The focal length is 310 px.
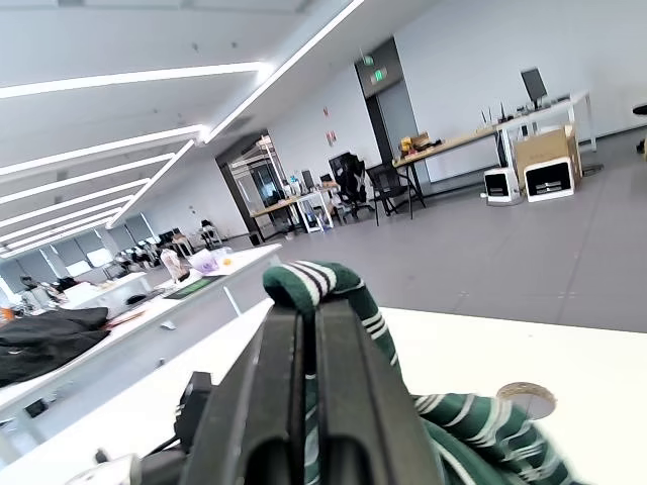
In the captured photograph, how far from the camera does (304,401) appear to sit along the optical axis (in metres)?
0.07

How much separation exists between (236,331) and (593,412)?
69.4 centimetres

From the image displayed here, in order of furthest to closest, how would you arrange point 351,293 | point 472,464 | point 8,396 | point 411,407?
1. point 8,396
2. point 472,464
3. point 351,293
4. point 411,407

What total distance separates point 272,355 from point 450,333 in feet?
1.42

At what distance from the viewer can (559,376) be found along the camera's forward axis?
0.32 meters

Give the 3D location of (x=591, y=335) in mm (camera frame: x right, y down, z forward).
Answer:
(309, 83, 349)

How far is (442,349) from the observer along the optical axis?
42.2cm

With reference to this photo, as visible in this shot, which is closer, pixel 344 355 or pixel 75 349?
pixel 344 355

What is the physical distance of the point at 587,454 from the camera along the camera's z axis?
0.24 metres

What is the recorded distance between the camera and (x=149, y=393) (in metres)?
0.67

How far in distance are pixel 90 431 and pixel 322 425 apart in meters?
0.78

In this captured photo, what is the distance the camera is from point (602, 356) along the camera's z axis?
321 millimetres

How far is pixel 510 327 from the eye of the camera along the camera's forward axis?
0.41 metres

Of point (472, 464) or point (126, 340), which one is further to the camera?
point (126, 340)

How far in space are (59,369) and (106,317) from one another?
0.30 meters

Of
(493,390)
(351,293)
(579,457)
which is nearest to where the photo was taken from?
(351,293)

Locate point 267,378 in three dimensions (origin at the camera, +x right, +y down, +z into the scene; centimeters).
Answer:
(-1.2, 2.5, 6.6)

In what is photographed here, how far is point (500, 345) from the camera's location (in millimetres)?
390

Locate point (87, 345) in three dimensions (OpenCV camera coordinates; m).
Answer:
(-0.875, 0.306, 1.148)

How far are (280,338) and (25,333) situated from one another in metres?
1.51

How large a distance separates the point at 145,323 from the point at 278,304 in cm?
133.3

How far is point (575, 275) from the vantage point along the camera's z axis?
156.6 cm

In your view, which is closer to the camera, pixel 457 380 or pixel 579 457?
pixel 579 457
